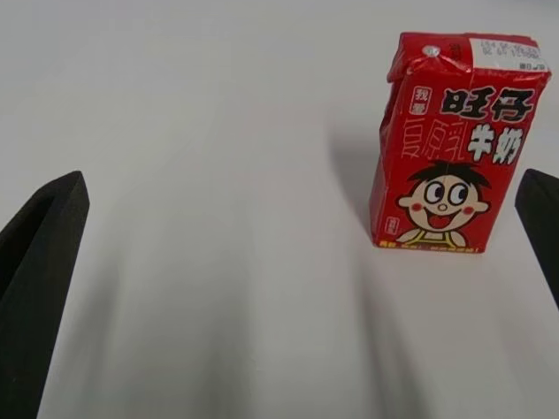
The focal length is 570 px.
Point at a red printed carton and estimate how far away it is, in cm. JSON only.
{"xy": [457, 141], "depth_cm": 20.6}
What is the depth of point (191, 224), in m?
0.253
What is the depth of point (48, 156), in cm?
28.7
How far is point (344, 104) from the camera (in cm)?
32.9
